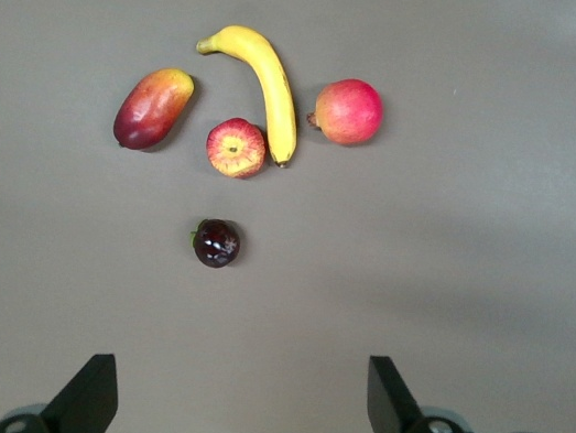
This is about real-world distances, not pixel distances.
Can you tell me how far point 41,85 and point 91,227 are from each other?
0.208 metres

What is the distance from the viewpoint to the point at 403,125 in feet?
1.779

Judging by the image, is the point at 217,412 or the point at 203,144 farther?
the point at 217,412

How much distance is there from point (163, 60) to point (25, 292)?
15.40 inches

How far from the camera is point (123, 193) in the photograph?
581 millimetres

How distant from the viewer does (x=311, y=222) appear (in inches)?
22.24

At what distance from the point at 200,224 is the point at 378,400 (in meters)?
0.433

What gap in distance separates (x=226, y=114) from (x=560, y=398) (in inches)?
22.37

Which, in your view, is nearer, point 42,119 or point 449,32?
point 449,32

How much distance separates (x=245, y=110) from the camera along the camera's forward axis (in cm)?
55.7

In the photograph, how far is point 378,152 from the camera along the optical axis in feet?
1.800

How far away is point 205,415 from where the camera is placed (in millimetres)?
606

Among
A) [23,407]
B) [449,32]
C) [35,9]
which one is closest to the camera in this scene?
[449,32]

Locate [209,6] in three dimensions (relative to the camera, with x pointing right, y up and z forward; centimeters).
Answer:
(-10.1, 27.2, 54.5)

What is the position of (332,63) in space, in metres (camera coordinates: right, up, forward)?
(0.055, 0.194, 0.542)

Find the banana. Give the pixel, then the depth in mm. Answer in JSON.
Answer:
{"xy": [262, 79], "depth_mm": 516}

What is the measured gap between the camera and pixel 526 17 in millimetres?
518

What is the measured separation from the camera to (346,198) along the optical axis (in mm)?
558
